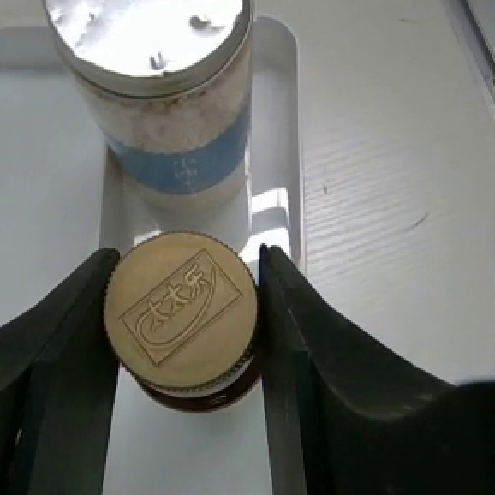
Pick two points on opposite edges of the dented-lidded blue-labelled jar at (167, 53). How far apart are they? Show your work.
Real size ≈ 5.4 cm
Edges: (60, 53), (250, 53)
Size in pixels = 250 - 60 = 190 px
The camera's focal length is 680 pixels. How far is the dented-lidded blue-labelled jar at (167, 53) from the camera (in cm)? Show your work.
Distance from the camera = focal length * real size / size in pixels = 680 * 5.4 / 190 = 19.3 cm
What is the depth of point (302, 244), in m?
0.302
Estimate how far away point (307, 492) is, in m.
0.066
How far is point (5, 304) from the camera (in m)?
0.300
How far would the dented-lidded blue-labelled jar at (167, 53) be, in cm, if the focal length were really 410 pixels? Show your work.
Distance from the camera = focal length * real size / size in pixels = 410 * 5.4 / 190 = 11.7 cm
